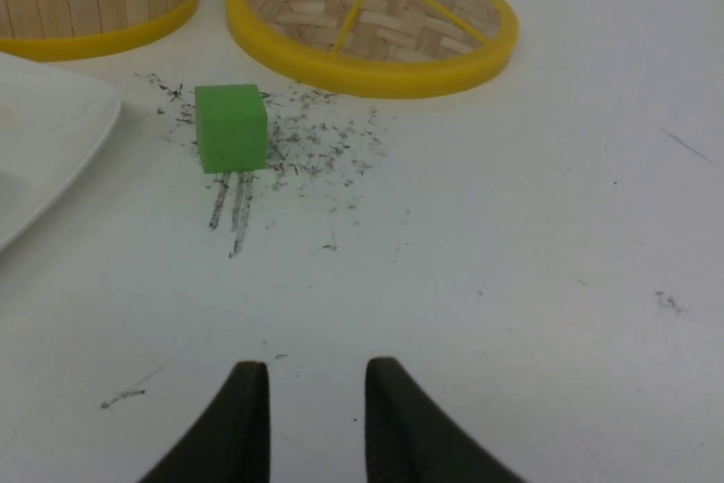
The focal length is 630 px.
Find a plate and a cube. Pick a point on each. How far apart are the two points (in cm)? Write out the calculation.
Plate: at (24, 115), depth: about 36.0 cm
Cube: at (232, 117), depth: about 32.8 cm
Difference across the image: about 12.1 cm
Depth difference = 36.0 - 32.8 = 3.2 cm
Total distance = sqrt(difference across the image^2 + depth difference^2) = sqrt(12.1^2 + 3.2^2) = 12.5 cm
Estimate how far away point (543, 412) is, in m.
0.25
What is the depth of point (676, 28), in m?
0.53
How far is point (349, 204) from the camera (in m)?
0.33
